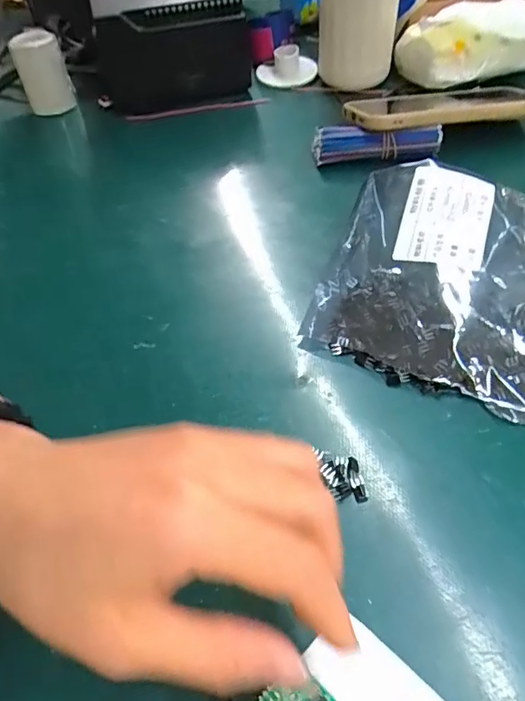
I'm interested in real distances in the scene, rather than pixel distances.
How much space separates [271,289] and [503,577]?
21.7 cm

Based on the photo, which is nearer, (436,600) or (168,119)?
(436,600)

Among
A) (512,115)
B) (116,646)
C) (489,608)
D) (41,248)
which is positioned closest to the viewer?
(116,646)

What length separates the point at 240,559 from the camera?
14.0 cm

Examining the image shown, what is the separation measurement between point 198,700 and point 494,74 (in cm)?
57.3

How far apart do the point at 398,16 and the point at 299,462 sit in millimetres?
535

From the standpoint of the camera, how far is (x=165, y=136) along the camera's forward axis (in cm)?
52.5

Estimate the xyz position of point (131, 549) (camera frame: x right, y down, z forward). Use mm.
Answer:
(-34, 52, 135)

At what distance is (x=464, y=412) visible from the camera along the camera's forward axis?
0.28 m

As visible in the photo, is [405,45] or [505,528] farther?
[405,45]

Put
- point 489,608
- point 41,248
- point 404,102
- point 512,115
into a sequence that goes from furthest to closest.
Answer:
point 404,102 > point 512,115 > point 41,248 > point 489,608

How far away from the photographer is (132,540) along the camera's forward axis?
0.14 m

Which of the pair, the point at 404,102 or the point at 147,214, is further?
the point at 404,102

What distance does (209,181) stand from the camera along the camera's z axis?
1.503ft

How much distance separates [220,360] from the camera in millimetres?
321

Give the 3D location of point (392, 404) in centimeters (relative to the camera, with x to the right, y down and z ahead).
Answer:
(7.2, 3.0, 28.7)

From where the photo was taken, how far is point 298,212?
1.389 ft

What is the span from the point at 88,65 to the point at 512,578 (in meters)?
0.61

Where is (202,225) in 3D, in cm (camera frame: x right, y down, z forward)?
(-4.8, -9.9, 41.6)

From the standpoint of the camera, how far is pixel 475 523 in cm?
23.5

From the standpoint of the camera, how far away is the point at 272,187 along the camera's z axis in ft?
1.46

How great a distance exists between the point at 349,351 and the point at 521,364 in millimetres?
94

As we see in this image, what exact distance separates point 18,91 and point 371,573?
0.62 meters
